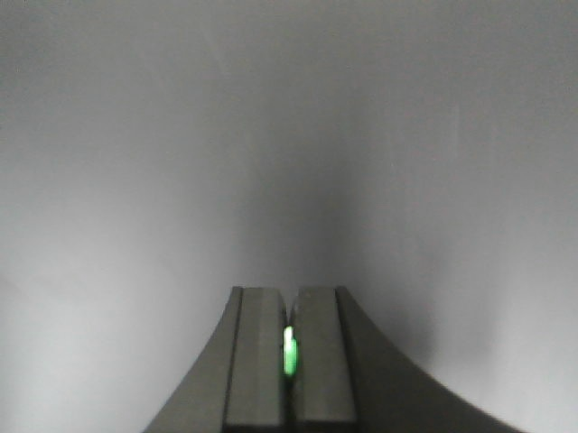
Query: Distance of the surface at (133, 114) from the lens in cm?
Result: I'd say 20.3 centimeters.
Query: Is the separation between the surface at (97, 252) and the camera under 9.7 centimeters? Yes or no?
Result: No.
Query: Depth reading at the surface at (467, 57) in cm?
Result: About 18.5 centimeters from the camera.
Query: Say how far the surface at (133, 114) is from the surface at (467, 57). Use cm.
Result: 14.6 centimeters or so.
